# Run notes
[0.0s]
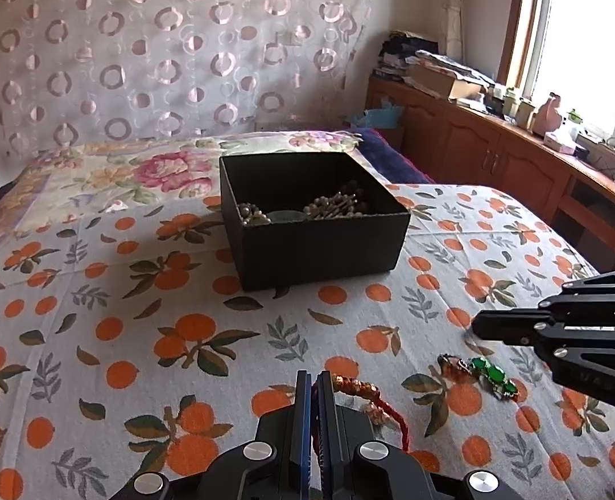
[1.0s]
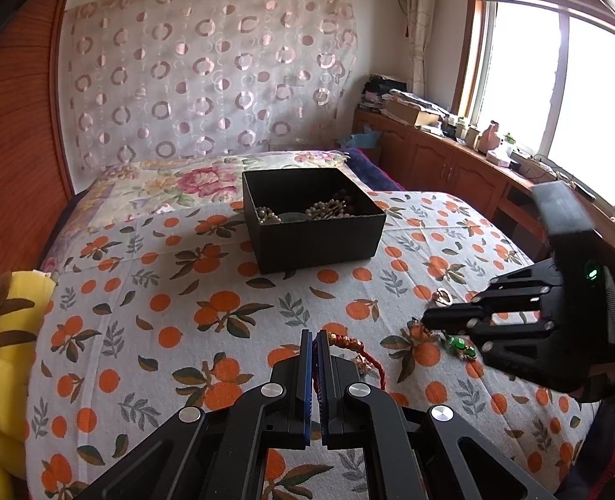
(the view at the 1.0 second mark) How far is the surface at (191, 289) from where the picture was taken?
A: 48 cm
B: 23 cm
B
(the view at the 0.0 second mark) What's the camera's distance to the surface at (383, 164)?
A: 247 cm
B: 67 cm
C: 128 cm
C
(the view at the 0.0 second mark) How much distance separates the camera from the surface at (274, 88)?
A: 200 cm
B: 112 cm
A
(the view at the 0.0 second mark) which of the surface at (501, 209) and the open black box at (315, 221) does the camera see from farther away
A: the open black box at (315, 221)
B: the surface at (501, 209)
B
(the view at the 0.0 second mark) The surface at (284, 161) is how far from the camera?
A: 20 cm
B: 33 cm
B
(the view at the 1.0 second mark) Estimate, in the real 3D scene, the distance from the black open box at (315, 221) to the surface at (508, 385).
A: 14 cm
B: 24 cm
B
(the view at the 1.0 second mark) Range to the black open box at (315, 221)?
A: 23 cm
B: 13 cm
A
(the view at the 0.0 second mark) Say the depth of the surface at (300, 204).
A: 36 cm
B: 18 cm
A
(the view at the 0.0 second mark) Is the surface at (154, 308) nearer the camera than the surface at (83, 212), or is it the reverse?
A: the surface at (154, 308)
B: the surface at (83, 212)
A
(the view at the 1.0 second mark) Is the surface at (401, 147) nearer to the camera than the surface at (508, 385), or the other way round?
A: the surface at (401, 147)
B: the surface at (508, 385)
B
